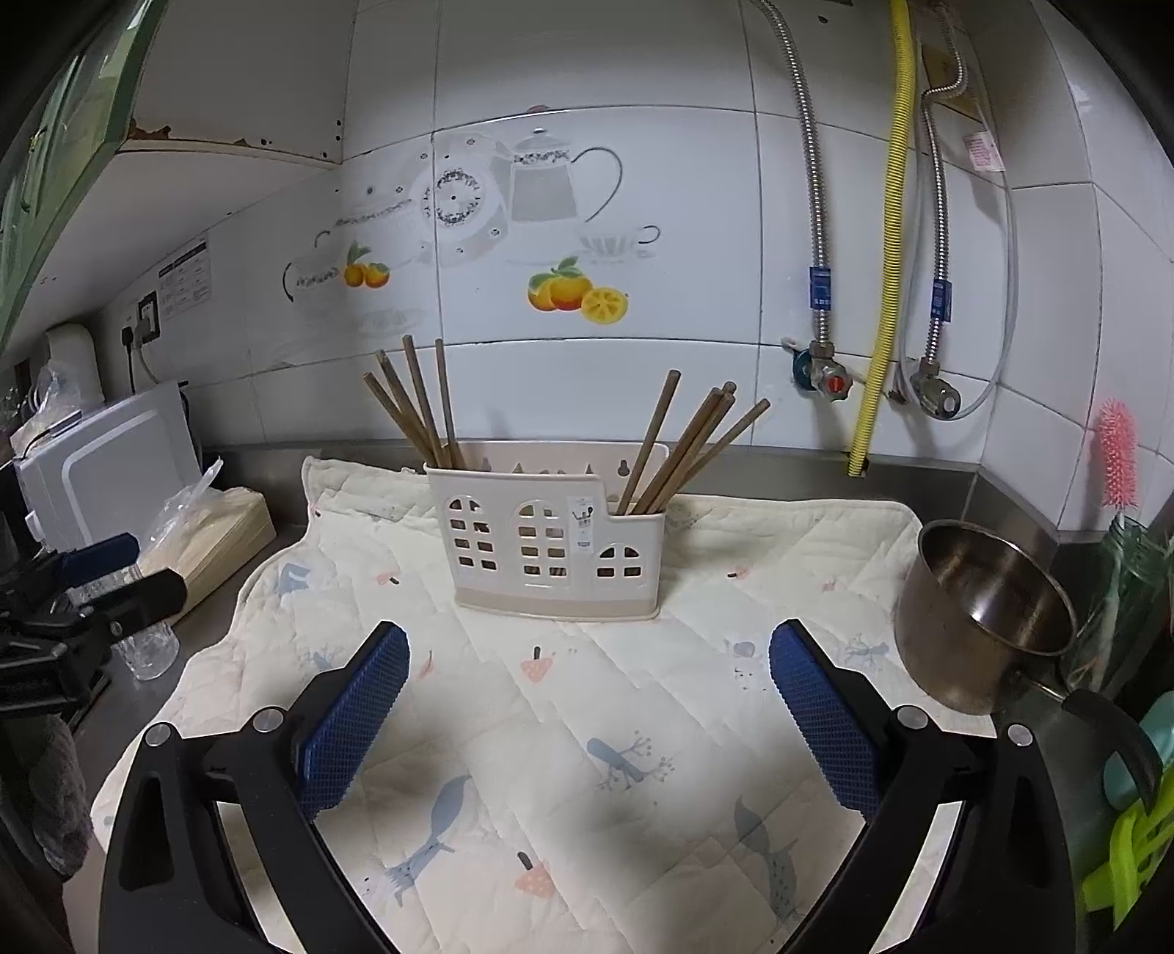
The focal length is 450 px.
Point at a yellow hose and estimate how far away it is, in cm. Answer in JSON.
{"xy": [878, 362], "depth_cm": 37.4}
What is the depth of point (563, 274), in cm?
40.7
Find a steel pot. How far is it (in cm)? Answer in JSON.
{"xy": [960, 621], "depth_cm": 23.3}
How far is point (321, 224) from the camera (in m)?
0.399
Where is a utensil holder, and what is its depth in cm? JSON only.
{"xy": [536, 541], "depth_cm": 36.2}
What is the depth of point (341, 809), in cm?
21.5
